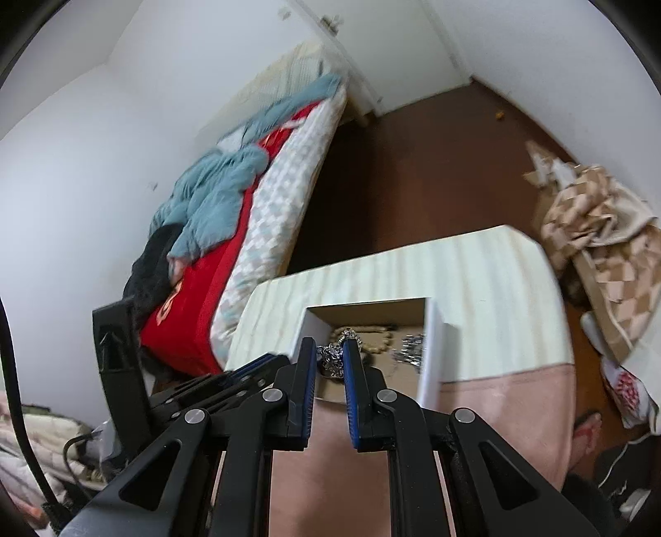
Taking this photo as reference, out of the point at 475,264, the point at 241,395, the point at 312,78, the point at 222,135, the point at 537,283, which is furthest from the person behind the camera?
the point at 222,135

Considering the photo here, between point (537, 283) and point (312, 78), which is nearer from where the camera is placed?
point (537, 283)

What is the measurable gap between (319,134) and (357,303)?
3.413 ft

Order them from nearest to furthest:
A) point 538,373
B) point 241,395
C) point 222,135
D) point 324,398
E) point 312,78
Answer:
point 241,395 → point 538,373 → point 324,398 → point 312,78 → point 222,135

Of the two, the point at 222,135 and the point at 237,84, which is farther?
the point at 222,135

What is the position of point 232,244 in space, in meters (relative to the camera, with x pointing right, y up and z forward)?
(-0.281, 0.107, 0.708)

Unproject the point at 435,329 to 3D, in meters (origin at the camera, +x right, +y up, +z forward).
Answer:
(0.113, -0.051, 0.250)

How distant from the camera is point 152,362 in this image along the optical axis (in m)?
0.975

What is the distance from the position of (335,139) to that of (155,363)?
2.203 meters

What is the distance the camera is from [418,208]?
1063 millimetres

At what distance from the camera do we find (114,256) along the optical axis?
1.478 meters

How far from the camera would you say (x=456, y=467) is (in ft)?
0.159

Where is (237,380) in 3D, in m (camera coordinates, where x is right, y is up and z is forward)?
(-0.071, -0.078, 0.181)

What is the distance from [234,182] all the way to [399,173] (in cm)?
88.6

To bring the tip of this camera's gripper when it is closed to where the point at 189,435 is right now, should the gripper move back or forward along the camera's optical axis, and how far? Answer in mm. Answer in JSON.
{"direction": "back", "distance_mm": 75}

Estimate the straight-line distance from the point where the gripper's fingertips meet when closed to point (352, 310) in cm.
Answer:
19.8

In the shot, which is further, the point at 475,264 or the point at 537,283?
the point at 475,264

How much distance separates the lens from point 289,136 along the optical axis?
3.693ft

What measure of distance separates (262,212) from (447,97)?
1.834 m

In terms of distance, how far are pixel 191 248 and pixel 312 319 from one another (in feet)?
2.288

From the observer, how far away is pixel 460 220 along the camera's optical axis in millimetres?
899

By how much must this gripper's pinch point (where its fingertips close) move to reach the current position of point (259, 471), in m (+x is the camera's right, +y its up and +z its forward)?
(-0.018, -0.009, -0.083)

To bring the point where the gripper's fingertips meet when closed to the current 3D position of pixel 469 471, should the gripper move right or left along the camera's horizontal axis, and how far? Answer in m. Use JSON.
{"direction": "right", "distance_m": 0.033}

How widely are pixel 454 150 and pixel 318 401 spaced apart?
4.460 ft

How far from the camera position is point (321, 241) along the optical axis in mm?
1328

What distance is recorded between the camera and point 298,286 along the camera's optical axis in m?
0.502

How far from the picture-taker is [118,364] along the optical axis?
0.099m
